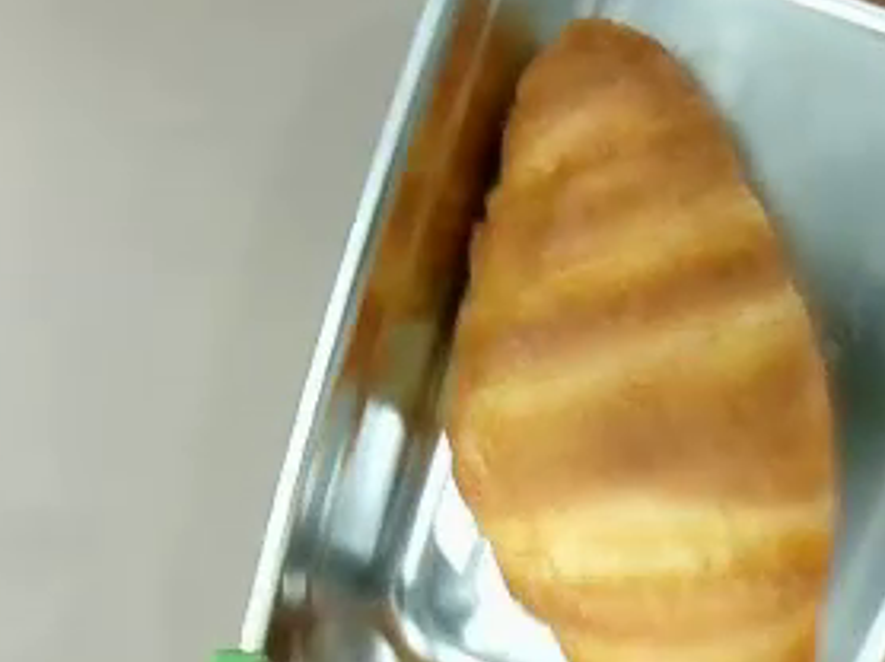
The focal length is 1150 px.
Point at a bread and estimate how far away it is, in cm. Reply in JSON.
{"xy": [644, 402], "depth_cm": 18.3}
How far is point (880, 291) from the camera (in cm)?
21.4
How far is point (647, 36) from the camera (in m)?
0.198
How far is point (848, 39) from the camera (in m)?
0.204
